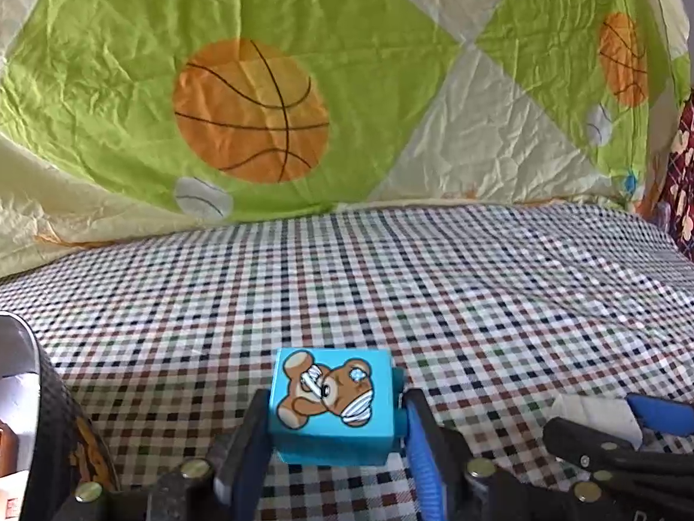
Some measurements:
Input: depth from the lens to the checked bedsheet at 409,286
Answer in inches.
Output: 11.6 inches
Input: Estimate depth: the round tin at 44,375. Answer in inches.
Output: 4.6 inches
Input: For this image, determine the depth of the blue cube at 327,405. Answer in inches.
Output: 4.2 inches
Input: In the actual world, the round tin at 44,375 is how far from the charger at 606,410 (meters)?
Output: 0.274 meters
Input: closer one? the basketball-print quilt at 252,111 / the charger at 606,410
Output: the charger
